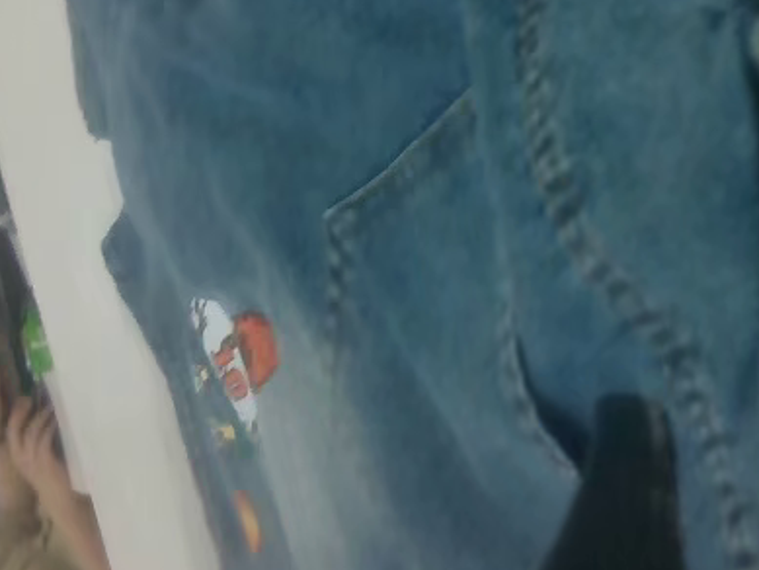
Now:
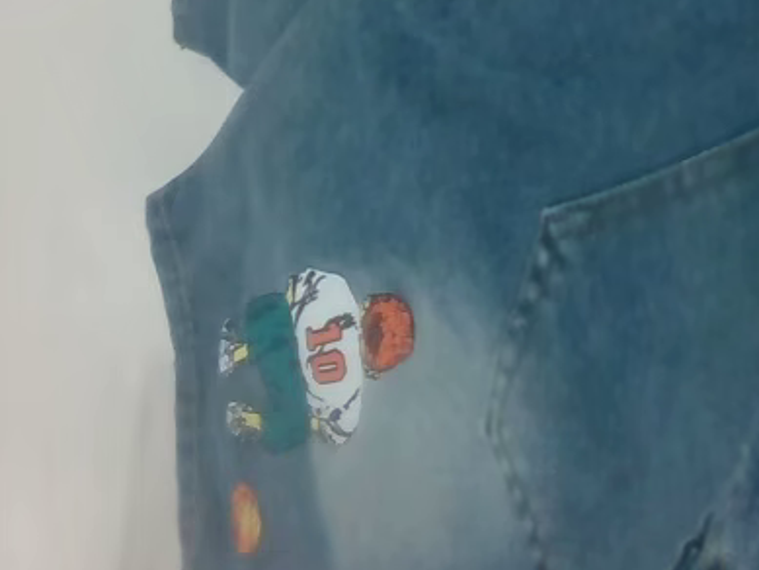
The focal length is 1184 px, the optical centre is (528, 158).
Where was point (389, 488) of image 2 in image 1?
[319, 488]
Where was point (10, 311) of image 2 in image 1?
[103, 439]
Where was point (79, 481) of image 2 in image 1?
out of view
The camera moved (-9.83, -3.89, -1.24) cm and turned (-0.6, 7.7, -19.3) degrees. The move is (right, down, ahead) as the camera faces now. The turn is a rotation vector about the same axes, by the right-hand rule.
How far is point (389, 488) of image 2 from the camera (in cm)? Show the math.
In image 1: (319, 488)
Lens distortion: small
Corrected for the turn = (319, 488) rotated by (0.6, -7.7, 19.3) degrees = (53, 370)
Shift in x = 53 − 389 = -336 px
Pixels from centre = 53 − 528 = -475 px
Depth = (focal length × move right − pixels from centre × move ahead) / shift = (1184 × (-9.83) − (-475) × (-1.24)) / (-336) = (-11638.72 − 589) / (-336) = -12227.72 / (-336) = 36.4 cm
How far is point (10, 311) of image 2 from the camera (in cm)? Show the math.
In image 1: (103, 439)
Lens distortion: small
Corrected for the turn = (103, 439) rotated by (0.6, -7.7, 19.3) degrees = (-157, 250)
Shift in x = -157 − 10 = -167 px
Pixels from centre = -157 − 528 = -685 px
Depth = (focal length × move right − pixels from centre × move ahead) / shift = (1184 × (-9.83) − (-685) × (-1.24)) / (-167) = (-11638.72 − 849.4) / (-167) = -12488.12 / (-167) = 74.8 cm
